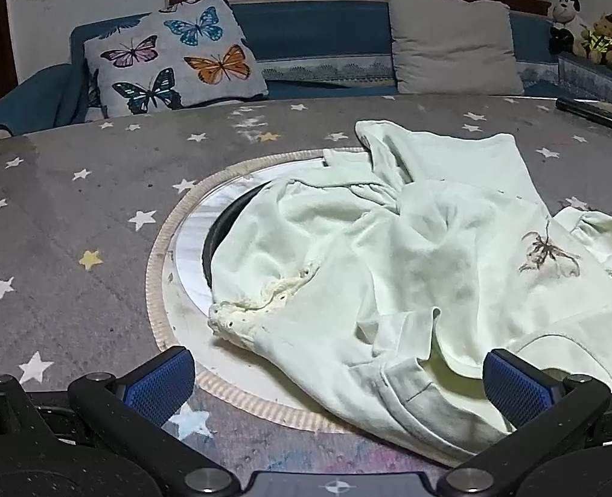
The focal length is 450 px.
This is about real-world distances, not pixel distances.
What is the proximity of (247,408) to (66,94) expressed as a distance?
179.3 cm

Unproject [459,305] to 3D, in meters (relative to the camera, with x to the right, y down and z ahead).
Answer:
(0.082, 0.031, 0.232)

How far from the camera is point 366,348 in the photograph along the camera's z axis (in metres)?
0.230

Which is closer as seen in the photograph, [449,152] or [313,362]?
[313,362]

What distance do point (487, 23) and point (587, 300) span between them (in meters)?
1.953

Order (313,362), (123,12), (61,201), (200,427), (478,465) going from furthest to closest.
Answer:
1. (123,12)
2. (61,201)
3. (313,362)
4. (200,427)
5. (478,465)

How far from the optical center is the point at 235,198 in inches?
15.20

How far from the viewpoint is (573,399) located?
7.8 centimetres

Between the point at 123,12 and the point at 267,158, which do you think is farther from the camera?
the point at 123,12

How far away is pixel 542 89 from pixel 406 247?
208.6 cm

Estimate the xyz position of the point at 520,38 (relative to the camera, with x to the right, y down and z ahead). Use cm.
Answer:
(103.7, -103.5, 184.5)

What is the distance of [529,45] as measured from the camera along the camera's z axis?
1866 millimetres

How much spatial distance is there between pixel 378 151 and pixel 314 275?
0.197 meters

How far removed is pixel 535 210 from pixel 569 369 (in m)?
0.124

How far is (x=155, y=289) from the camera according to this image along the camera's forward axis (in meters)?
0.285

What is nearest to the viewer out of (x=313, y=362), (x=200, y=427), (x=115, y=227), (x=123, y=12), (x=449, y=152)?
(x=200, y=427)

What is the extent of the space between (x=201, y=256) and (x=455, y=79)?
1758mm

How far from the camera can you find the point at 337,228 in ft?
1.013

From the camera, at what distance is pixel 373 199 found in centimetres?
33.0

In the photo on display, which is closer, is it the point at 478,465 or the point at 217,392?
the point at 478,465

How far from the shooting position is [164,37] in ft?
4.951

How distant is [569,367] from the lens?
0.593 feet

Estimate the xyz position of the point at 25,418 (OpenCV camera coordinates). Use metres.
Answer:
(-0.056, 0.033, 0.071)
